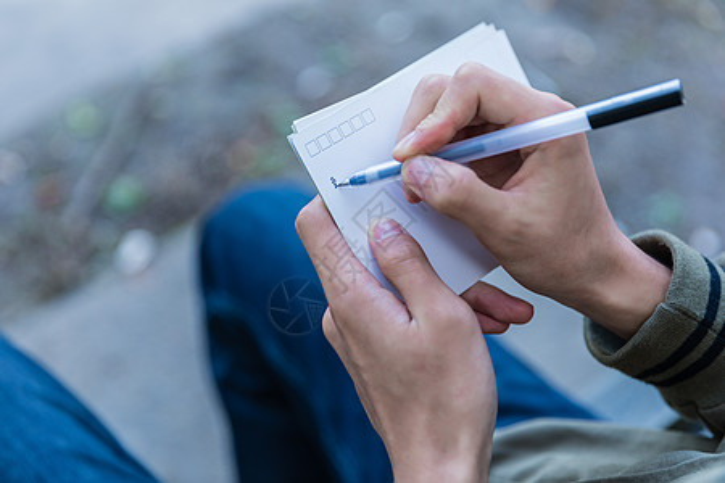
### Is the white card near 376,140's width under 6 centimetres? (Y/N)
N.

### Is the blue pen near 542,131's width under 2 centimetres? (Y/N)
Y.

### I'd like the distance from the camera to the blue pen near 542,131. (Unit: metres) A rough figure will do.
0.42 metres.

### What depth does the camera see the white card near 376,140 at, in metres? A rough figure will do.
0.46 metres.

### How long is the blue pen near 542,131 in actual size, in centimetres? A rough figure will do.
Maybe 14 centimetres.

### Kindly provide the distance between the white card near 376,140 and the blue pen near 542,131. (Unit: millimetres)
Approximately 77 millimetres.

